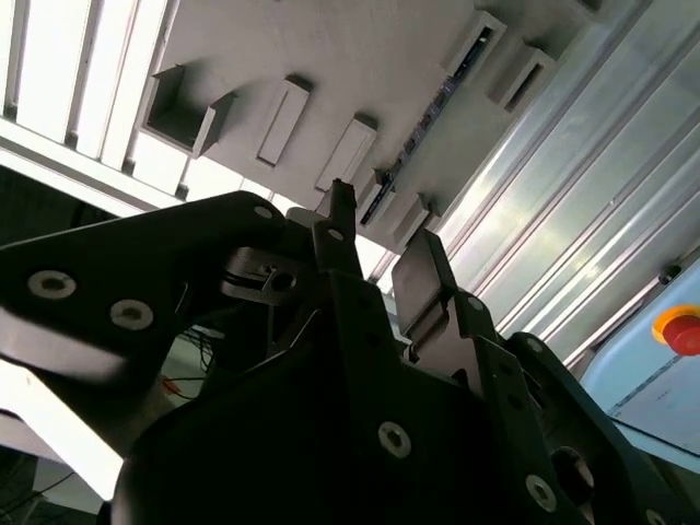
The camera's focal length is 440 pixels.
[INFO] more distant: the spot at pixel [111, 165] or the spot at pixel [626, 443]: The spot at pixel [111, 165]
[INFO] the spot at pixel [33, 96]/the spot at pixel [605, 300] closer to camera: The spot at pixel [33, 96]
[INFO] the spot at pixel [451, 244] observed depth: 0.330 metres
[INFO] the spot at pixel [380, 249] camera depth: 0.334 metres
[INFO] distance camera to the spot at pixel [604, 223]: 0.316 metres
